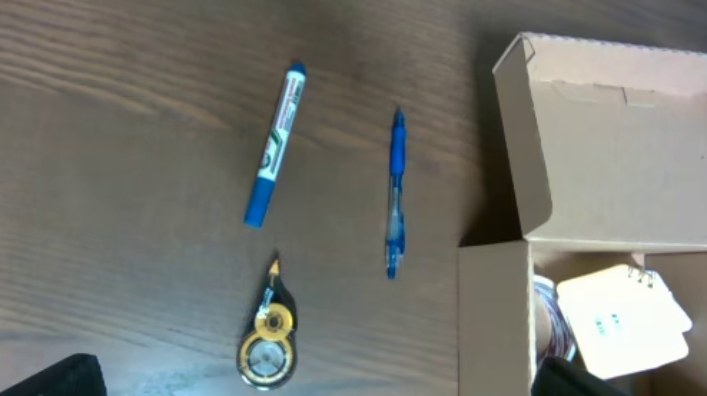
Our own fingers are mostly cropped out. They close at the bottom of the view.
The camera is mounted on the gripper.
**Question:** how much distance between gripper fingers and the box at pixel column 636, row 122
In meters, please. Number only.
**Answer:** 0.361

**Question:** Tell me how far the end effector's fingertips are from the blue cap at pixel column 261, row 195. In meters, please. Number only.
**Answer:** 0.282

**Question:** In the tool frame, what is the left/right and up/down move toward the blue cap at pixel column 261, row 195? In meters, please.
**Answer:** 0.042 to the left / 0.075 down

